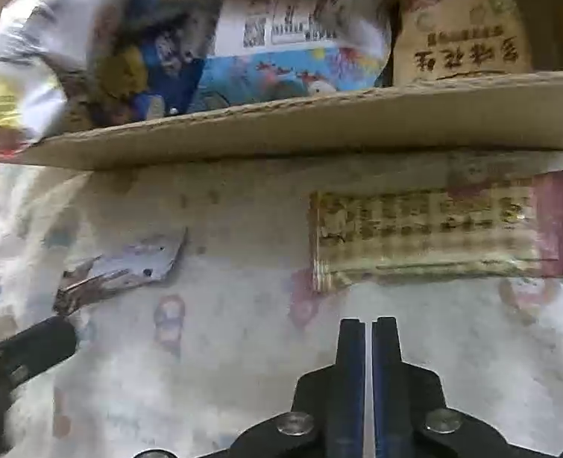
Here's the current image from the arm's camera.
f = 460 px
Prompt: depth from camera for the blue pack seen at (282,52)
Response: 13.1 centimeters

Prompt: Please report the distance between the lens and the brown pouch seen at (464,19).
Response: 15.4 centimeters

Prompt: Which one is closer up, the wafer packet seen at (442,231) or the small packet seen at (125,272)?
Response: the wafer packet

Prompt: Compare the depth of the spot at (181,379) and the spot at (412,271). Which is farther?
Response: the spot at (181,379)

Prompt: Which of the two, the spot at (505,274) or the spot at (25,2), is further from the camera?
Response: the spot at (25,2)

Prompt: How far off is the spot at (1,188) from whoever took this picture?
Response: 38.5 centimeters

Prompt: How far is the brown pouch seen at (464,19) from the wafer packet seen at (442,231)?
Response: 8.4 centimeters

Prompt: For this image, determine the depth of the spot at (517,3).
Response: 14.8 centimeters

